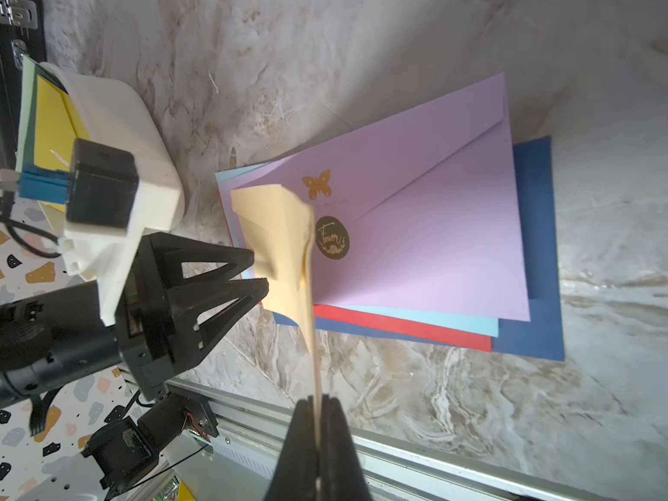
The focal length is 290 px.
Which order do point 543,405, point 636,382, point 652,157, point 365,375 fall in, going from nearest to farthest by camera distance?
point 652,157 < point 636,382 < point 543,405 < point 365,375

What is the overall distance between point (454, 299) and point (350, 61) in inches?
5.57

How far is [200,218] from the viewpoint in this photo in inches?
11.44

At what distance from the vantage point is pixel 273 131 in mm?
207

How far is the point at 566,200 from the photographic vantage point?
13.7 centimetres

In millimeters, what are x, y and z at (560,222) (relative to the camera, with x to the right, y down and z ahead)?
(105, -12, 140)

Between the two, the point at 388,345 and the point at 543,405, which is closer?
the point at 543,405

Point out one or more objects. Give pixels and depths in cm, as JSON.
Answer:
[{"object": "light blue envelope", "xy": [427, 320], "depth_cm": 19.1}, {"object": "white storage box", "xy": [113, 104], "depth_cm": 24.0}, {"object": "yellow envelope", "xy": [50, 122], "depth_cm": 25.0}, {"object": "lilac envelope", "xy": [427, 243], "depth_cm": 17.3}, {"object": "navy envelope", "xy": [538, 260], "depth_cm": 14.9}]

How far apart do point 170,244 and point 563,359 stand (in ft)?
0.834

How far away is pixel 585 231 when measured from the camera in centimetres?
13.7

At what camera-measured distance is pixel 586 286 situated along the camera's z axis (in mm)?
144

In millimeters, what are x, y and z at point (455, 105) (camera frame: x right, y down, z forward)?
(59, -66, 145)

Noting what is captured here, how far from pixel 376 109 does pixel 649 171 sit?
0.119 metres

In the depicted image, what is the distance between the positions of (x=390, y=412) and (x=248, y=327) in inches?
6.42

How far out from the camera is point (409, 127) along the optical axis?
0.521 feet

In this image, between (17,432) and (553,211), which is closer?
(553,211)

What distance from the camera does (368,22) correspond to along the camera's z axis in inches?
5.98

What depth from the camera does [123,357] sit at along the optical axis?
6.03 inches
